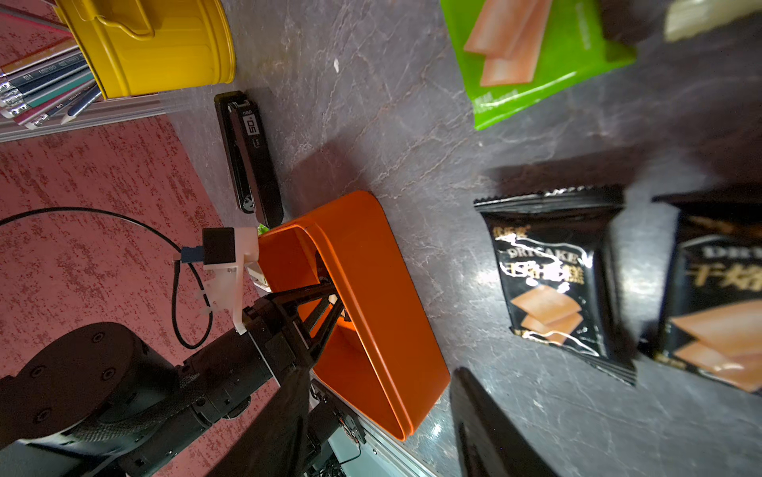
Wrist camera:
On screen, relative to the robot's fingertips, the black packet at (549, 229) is higher.
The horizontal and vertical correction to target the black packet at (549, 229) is 7.1 cm to the right and 4.0 cm up.
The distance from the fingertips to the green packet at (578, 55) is 12.0 cm.
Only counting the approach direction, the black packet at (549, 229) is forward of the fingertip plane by 3.8 cm.
